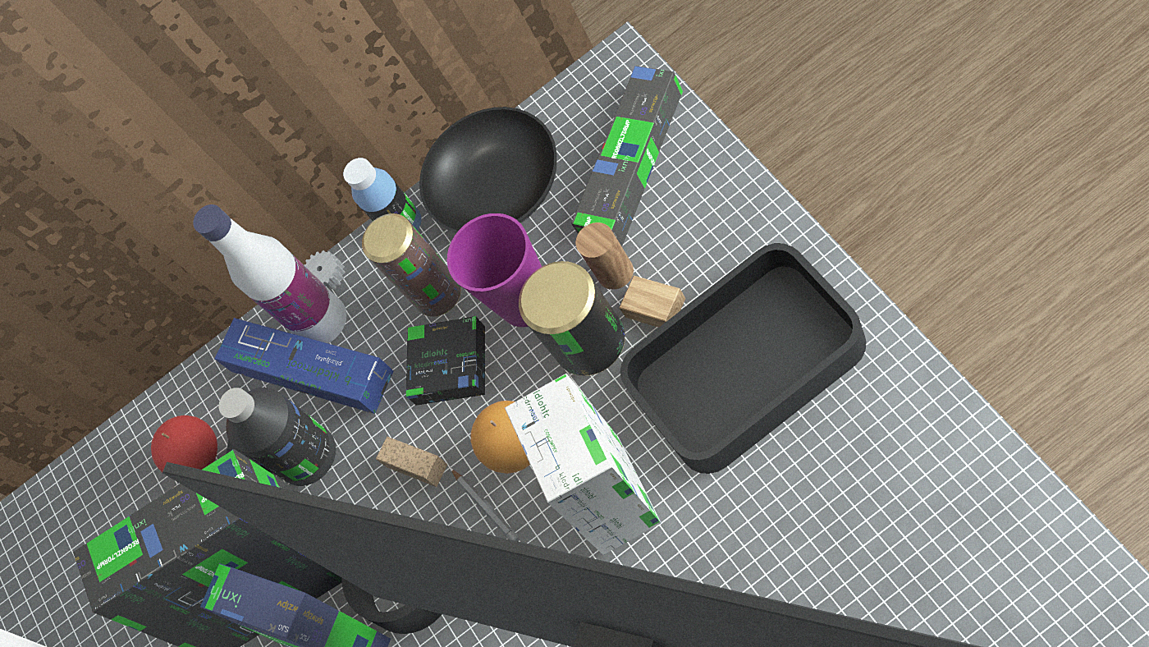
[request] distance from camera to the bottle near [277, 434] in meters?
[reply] I'd say 1.38 metres.
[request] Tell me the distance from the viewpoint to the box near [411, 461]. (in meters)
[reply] Maybe 1.41 metres.
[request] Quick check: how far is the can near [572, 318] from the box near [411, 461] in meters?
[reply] That's roughly 0.23 metres.
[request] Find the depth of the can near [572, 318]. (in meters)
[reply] About 1.33 metres.
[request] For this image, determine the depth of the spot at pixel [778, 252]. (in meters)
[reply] It's roughly 1.38 metres from the lens.
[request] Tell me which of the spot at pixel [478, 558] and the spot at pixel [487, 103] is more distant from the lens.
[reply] The spot at pixel [487, 103].
